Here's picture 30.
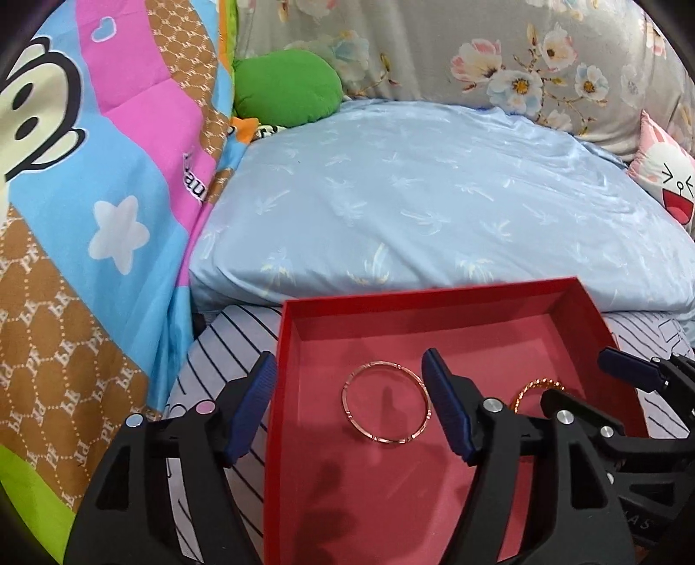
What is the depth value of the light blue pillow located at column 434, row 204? About 27.4cm
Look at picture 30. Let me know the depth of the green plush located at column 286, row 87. About 55.7cm
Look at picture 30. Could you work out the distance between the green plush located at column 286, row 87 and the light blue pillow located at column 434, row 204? About 57.5cm
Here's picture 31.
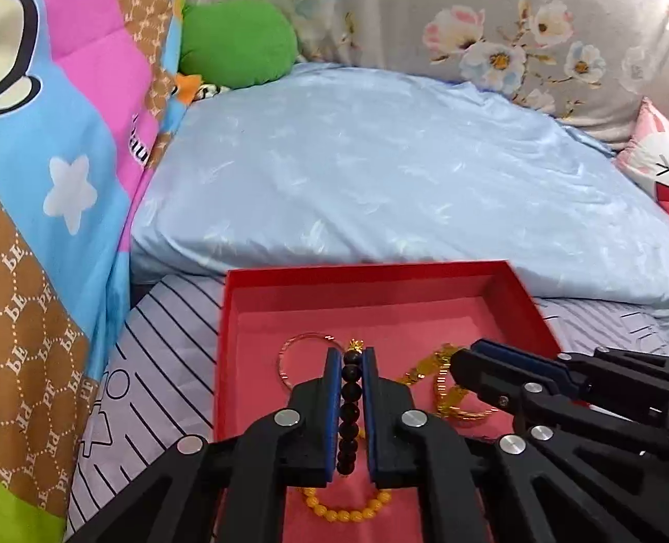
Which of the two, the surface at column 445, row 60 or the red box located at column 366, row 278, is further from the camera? The surface at column 445, row 60
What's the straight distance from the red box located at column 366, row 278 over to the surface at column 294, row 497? About 16.7cm
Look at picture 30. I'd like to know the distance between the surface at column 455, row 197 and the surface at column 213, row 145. About 33.2cm
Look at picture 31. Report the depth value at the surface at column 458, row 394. About 20.1cm
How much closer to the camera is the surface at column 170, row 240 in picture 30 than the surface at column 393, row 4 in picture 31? 43.0cm
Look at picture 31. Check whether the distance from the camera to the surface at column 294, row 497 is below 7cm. Nope
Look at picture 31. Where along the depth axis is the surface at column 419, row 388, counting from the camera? About 21.7cm
